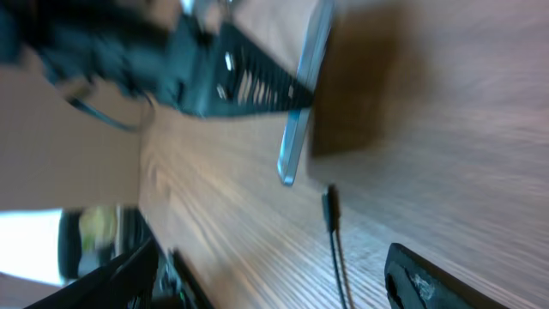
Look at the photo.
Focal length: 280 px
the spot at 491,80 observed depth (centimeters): 15.6
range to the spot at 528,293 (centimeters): 14.5
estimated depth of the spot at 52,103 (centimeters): 73.5
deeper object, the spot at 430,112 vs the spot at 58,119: spot at 58,119
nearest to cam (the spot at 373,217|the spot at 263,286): spot at 373,217
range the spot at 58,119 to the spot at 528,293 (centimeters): 95.2
